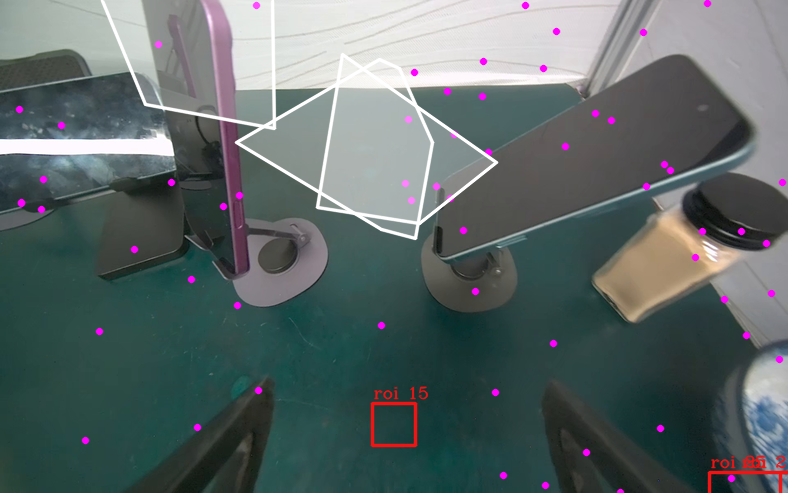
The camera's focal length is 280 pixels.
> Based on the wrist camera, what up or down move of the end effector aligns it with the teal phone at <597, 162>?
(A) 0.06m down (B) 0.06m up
B
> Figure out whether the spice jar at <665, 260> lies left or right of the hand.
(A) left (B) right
B
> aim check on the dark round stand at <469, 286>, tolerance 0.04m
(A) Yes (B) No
B
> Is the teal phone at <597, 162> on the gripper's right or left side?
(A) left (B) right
B
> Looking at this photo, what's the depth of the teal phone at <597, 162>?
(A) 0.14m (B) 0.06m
A
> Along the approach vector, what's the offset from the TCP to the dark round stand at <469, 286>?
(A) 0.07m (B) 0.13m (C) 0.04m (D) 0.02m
B
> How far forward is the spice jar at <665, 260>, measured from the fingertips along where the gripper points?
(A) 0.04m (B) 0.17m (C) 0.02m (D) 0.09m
D
